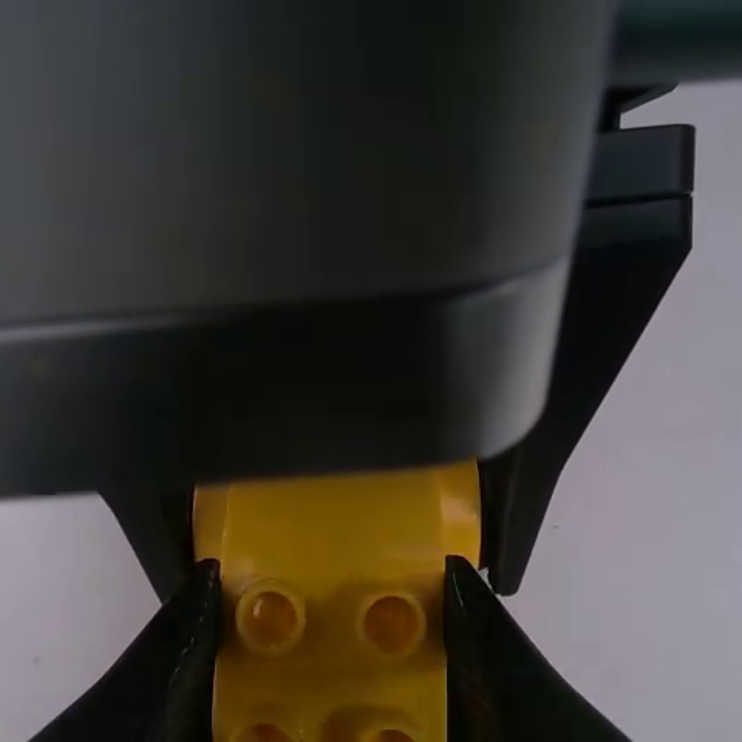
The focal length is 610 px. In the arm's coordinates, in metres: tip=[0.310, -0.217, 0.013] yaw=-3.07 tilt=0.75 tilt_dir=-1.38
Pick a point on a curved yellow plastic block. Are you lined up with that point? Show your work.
Curved yellow plastic block: pixel (331, 560)
Spot straight below the gripper: (319, 595)
Error right in the image ≈ 0.003 m
Error up in the image ≈ 0.005 m
Image right, in the arm's axes = (cos(yaw), sin(yaw)) = (cos(-3.07), sin(-3.07)) = (-0.997, -0.072)
Image up, in the arm's axes = (-sin(yaw), cos(yaw)) = (0.072, -0.997)
Move = error right × image right + error up × image up = 0.003 × (-0.997, -0.072) + 0.005 × (0.072, -0.997) = (-0.003, -0.005) m
Target = tip + move = (0.310, -0.217) + (-0.003, -0.005) = (0.307, -0.222) m
Distance to move = √((-0.003)² + (-0.005)²) = 0.006 m
Lined up (within 0.02 m)? 0.006 < 0.02, so yes
